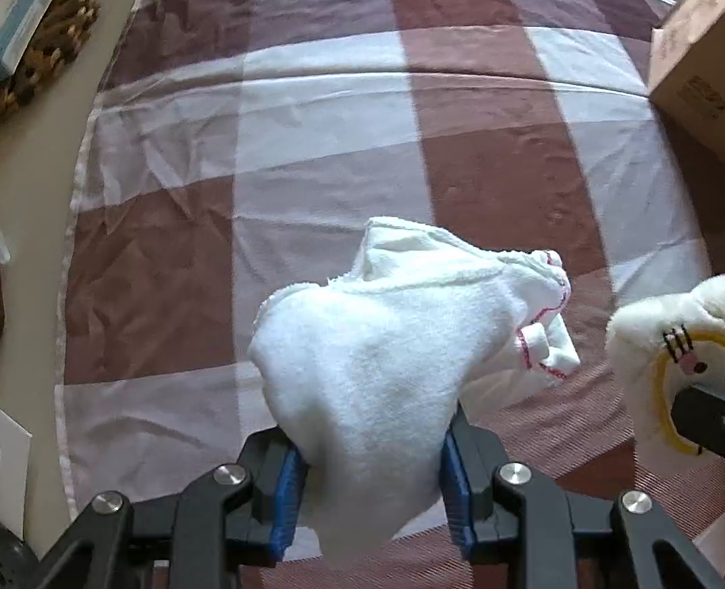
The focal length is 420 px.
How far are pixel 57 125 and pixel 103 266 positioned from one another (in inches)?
5.28

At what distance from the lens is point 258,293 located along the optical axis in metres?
0.202

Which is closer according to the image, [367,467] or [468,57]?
[367,467]

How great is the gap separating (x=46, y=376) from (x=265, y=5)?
29.5 centimetres

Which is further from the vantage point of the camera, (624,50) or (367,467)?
(624,50)

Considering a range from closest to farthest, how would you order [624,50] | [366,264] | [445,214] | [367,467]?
[367,467] < [366,264] < [445,214] < [624,50]

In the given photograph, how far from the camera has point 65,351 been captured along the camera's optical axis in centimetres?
18.8

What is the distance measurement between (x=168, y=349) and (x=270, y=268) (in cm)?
6.7

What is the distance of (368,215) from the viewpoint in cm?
21.4

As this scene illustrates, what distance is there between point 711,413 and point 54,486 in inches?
11.94

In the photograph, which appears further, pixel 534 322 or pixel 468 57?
pixel 468 57

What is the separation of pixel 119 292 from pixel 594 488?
280 mm

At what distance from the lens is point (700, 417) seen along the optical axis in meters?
0.095

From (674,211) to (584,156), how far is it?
82 millimetres

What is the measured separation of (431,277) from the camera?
0.108 meters

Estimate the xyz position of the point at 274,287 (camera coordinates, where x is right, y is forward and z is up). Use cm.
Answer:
(-4.4, 20.3, 0.4)

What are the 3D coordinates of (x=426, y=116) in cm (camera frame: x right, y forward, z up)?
(3.8, 23.2, 10.7)

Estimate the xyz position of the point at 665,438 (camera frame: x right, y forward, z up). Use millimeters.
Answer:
(109, 114, -52)

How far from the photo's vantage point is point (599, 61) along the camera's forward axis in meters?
0.261

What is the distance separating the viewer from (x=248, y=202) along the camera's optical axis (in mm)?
213

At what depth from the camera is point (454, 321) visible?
10.2 centimetres

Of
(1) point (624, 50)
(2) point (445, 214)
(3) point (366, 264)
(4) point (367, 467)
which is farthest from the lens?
(1) point (624, 50)

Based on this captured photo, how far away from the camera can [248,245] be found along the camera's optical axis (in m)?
0.207
